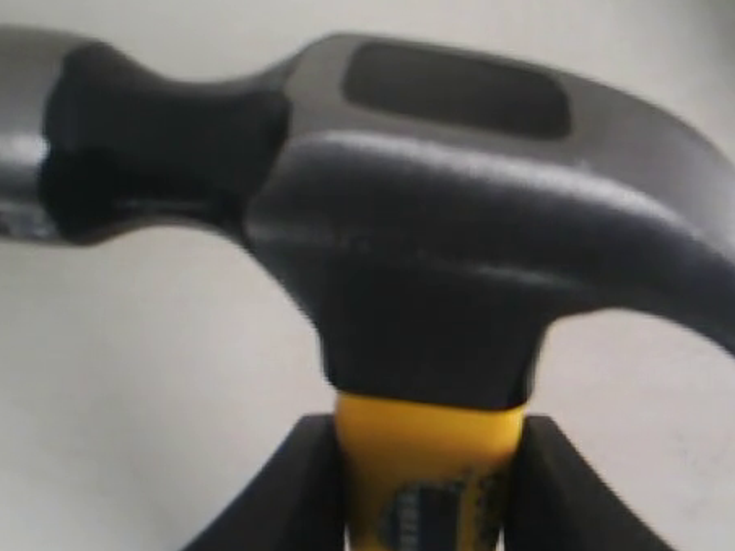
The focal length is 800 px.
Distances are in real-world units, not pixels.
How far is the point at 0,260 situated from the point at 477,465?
4.75 inches

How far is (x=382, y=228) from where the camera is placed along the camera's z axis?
78 mm

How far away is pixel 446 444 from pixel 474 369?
0.013 meters

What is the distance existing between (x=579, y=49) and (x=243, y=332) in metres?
0.091

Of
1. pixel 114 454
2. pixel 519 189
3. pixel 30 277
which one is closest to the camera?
pixel 519 189

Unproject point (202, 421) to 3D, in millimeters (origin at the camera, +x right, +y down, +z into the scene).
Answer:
(-38, 34, 190)

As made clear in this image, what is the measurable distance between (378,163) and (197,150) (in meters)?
0.018

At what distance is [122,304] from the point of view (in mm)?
177

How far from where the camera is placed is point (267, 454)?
19.2cm

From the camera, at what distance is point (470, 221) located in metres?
0.078

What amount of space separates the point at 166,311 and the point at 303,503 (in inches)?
3.73

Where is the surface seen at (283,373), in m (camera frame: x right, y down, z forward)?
(-0.018, 0.022, 0.180)

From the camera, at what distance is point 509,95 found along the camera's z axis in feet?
0.286

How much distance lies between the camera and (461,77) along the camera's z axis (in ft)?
0.288

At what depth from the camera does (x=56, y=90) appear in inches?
3.12

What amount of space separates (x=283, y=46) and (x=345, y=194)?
0.257ft

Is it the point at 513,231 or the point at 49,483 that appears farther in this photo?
the point at 49,483

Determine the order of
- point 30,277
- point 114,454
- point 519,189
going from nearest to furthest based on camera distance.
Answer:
point 519,189
point 30,277
point 114,454

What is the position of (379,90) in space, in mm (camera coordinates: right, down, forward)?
(1, -19, 83)

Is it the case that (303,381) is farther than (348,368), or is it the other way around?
(303,381)

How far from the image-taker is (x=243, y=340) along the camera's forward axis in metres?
0.177

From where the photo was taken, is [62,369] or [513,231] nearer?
[513,231]

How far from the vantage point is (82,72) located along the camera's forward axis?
0.081 meters
